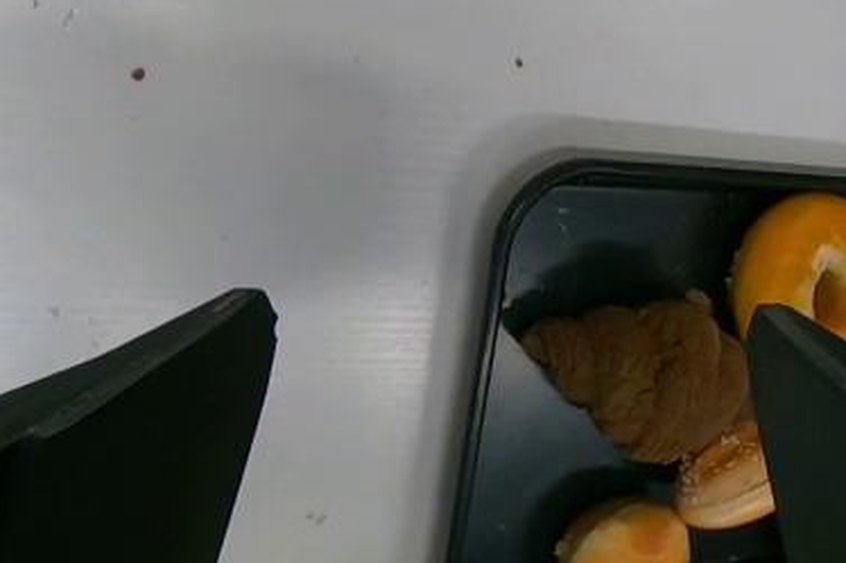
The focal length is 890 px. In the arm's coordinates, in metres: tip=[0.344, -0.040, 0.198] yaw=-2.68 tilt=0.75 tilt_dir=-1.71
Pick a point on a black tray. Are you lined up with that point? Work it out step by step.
Black tray: at (598, 231)
Where the gripper would land if lowered vertically: (276, 130)
Offset right in the image ≈ 0.131 m
Offset up in the image ≈ -0.055 m
Image right, in the arm's axes = (cos(yaw), sin(yaw)) = (cos(-2.68), sin(-2.68)) = (-0.895, -0.445)
Image up, in the arm's axes = (-sin(yaw), cos(yaw)) = (0.445, -0.895)
Move = offset right × image right + offset up × image up = 0.131 × (-0.895, -0.445) + (-0.055) × (0.445, -0.895) = (-0.142, -0.009) m
Goal = tip + move = (0.344, -0.040) + (-0.142, -0.009) = (0.202, -0.049) m
Distance to move = √((-0.142)² + (-0.009)²) = 0.142 m
Lined up (within 0.02 m)? 0.142 ≥ 0.02, so no
